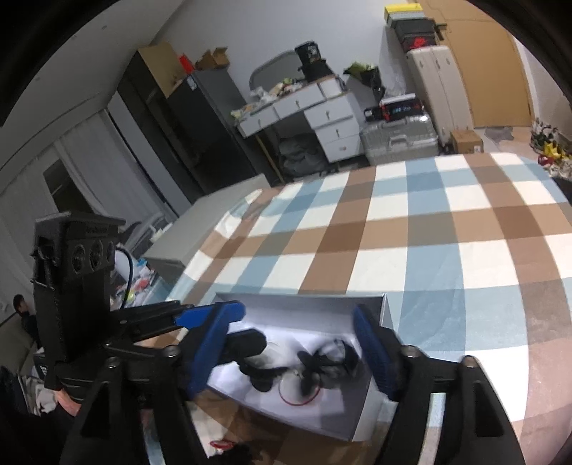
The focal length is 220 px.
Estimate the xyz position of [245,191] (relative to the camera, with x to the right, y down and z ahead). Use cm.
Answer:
(-12.9, -15.8, 58.4)

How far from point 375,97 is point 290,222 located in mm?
1645

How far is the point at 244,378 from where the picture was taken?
203 mm

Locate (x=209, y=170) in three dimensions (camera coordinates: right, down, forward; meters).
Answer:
(-0.878, -0.837, 2.135)

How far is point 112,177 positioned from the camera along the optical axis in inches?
91.01

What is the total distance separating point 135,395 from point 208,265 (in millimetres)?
403

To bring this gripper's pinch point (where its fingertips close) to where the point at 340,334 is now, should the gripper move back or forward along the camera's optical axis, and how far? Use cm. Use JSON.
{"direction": "forward", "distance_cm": 6.3}

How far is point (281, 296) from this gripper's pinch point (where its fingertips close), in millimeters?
56

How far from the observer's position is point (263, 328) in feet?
0.79

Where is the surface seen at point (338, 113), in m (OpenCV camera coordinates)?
(0.327, -0.953, 1.320)

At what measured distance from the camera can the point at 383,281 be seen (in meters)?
0.22

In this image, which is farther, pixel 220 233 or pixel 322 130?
pixel 322 130

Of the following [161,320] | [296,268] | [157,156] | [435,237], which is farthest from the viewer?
[157,156]

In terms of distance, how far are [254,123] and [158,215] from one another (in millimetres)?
1116

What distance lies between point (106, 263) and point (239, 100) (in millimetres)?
2285

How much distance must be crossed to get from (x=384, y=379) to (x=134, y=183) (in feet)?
11.99

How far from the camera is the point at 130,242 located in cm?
145.5

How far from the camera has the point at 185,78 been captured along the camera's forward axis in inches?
54.02

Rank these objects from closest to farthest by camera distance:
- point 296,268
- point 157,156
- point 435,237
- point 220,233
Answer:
point 435,237
point 296,268
point 220,233
point 157,156

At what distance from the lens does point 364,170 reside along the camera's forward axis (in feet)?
1.45

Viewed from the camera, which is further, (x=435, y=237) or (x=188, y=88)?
(x=188, y=88)

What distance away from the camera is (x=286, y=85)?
1387 millimetres

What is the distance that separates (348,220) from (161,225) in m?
1.66

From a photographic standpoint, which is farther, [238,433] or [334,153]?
[334,153]

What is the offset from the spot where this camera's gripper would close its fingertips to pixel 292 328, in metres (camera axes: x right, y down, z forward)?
(-0.001, 0.047, 0.091)

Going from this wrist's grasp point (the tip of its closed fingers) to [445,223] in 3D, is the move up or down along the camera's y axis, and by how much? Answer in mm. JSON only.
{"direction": "up", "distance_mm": 68}

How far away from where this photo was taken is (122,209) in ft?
8.19
